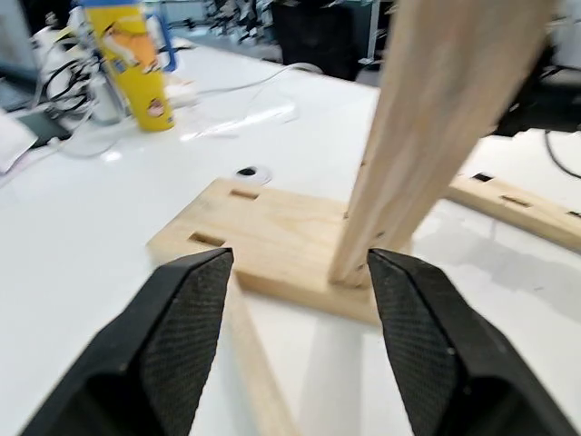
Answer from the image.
Of pixel (51, 155) and pixel (503, 292), the one with the larger depth is pixel (51, 155).
Measured from the camera, pixel (553, 213) sits behind pixel (380, 253) by 212 mm.
As far as I can tell, pixel (504, 338) is 55 mm from the camera.
The scene depth at pixel (39, 163) is 434 mm.
The scene depth at pixel (130, 16) is 419 mm.
A string stretched from pixel (39, 163) to pixel (553, 213) would measure 709 mm.
